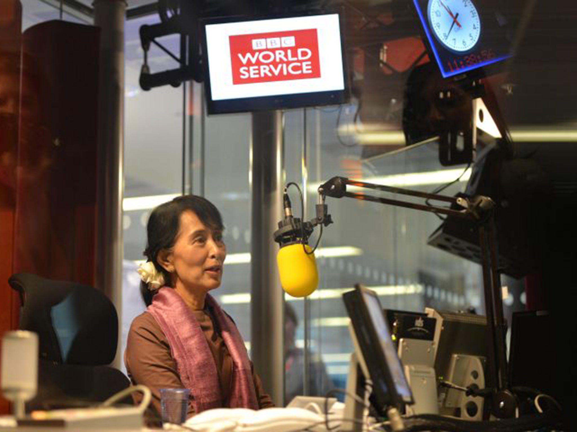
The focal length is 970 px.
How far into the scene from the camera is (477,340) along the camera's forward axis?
3420 mm

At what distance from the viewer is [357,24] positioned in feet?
19.0

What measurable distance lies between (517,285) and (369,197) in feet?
10.1

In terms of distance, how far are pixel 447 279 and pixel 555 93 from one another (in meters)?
1.57

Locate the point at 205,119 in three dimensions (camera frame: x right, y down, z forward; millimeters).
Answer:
(-571, -668, 6664)

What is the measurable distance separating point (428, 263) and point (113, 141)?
2.32 metres

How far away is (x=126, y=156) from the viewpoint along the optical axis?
6.62 metres

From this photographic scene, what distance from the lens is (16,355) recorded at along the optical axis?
1.67 m

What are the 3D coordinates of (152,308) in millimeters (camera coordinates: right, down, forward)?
(-463, 315, 3299)

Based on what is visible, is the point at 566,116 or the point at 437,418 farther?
the point at 566,116

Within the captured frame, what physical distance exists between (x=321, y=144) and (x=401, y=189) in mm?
3415

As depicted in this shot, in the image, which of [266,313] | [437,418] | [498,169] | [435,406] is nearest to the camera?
[437,418]

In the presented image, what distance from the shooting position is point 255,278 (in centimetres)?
612

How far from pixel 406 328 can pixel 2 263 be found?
2.10 meters

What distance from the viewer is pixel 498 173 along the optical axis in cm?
514

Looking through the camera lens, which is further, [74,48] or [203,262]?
[74,48]

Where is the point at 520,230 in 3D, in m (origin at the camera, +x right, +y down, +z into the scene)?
(1.22, 0.08, 5.11)

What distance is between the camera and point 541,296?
210 inches

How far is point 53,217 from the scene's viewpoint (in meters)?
4.88

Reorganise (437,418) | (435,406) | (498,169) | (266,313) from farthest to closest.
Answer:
(266,313) → (498,169) → (435,406) → (437,418)

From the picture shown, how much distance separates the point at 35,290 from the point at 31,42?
2.33 m

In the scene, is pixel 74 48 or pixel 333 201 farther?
pixel 333 201

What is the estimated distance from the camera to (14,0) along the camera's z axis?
14.4ft
